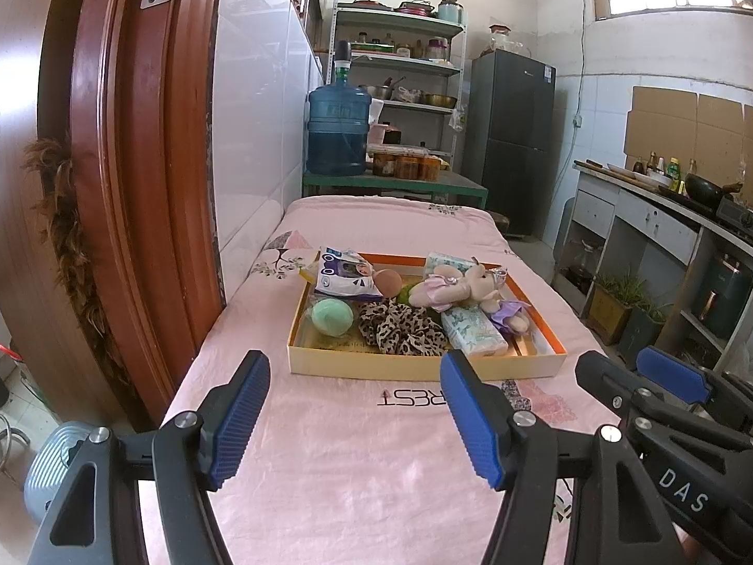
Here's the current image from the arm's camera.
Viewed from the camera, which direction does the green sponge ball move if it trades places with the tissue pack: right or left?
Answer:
right
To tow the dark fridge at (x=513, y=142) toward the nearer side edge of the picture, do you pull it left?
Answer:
no
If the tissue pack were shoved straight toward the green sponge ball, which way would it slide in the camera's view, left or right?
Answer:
left
